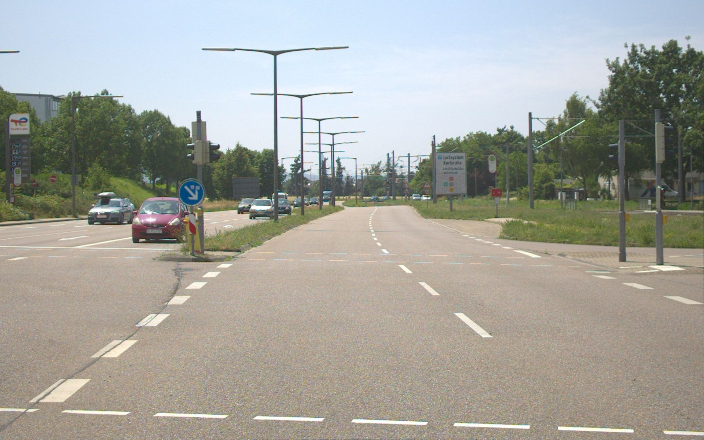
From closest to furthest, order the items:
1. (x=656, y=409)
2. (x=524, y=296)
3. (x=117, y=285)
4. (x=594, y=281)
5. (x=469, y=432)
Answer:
1. (x=469, y=432)
2. (x=656, y=409)
3. (x=524, y=296)
4. (x=117, y=285)
5. (x=594, y=281)

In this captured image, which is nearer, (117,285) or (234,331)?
(234,331)

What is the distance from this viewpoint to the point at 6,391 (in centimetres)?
996

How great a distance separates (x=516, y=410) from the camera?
9.09 m

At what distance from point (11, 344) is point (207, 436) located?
5.55 m

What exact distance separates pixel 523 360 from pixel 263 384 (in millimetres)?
2838

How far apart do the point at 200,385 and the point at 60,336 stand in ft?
13.5

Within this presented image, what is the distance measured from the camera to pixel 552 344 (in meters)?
13.1

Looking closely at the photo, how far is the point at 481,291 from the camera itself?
20376mm

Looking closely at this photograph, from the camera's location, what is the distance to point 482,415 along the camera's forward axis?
8.79 meters

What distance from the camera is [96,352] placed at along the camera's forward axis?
12.4 m

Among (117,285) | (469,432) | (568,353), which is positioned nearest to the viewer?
(469,432)

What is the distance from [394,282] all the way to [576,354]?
10.3m

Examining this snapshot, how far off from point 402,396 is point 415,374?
1.33 meters

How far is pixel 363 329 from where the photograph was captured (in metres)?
14.7

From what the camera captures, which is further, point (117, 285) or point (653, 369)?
point (117, 285)

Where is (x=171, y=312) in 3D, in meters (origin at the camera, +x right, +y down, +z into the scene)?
(-2.38, 1.29, 16.82)

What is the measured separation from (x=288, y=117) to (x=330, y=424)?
2181 inches

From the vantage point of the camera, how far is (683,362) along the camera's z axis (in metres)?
11.8

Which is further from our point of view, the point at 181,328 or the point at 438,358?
the point at 181,328

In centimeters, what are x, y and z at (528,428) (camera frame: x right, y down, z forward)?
(121, 142, 845)

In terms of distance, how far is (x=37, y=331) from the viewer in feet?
46.7

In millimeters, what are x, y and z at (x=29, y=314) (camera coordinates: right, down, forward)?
(-4106, 1266, 16107)
